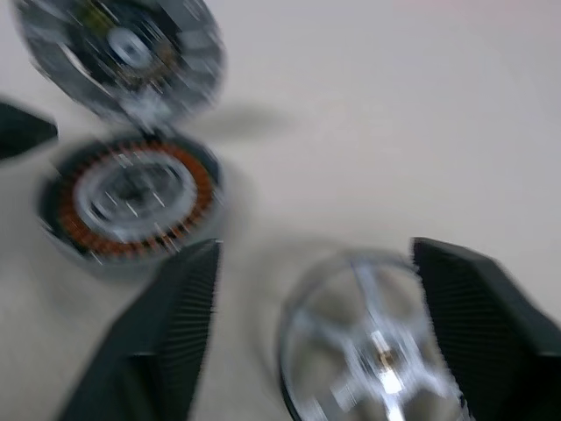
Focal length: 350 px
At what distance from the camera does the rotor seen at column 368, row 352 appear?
13.2 cm
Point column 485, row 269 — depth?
7.4 cm
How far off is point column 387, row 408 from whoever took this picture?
13.1 cm
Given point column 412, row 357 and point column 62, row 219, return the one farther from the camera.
point column 62, row 219
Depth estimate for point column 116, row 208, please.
17.1 cm
